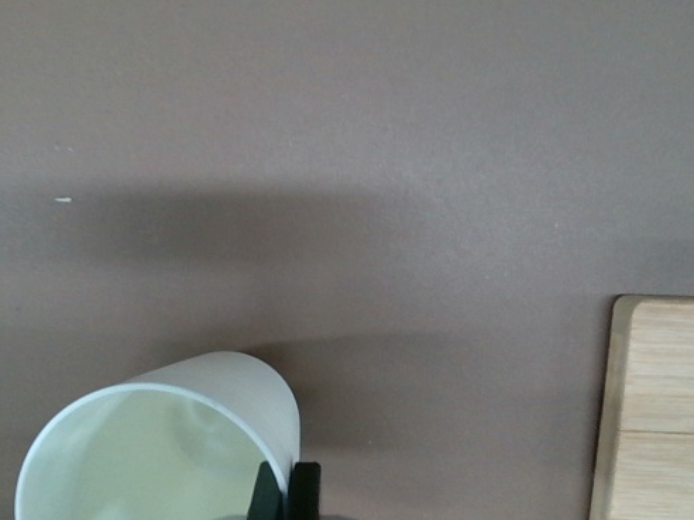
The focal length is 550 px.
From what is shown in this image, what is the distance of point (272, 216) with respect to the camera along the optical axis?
0.223 meters

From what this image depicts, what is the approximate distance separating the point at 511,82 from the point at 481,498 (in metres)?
0.173

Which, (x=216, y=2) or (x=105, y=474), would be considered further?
(x=216, y=2)

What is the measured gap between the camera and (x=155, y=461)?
19.2cm

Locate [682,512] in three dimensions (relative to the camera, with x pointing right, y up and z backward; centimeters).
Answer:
(13.5, -10.2, -21.8)

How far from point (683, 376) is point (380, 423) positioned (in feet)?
0.396

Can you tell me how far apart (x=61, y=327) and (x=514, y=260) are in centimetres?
19.2

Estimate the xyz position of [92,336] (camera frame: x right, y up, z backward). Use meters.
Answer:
(-0.108, -0.032, -0.225)

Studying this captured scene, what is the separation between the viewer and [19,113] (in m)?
0.219

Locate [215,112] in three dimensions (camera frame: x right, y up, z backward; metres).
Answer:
(-0.053, 0.059, -0.221)

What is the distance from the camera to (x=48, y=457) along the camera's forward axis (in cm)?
14.1

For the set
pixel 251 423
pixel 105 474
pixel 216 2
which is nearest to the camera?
pixel 251 423

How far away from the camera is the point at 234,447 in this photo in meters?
0.221

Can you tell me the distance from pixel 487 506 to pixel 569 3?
0.208 meters

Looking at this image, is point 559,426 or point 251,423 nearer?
point 251,423

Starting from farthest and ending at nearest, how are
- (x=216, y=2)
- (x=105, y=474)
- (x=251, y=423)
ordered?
(x=216, y=2), (x=105, y=474), (x=251, y=423)

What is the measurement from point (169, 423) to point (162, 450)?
1.3 centimetres

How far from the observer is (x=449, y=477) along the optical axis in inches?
9.11

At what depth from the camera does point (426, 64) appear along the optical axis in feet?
0.724

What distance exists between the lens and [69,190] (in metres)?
0.222

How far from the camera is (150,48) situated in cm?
21.9

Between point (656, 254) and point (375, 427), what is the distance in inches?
5.34

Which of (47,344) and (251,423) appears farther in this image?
(47,344)
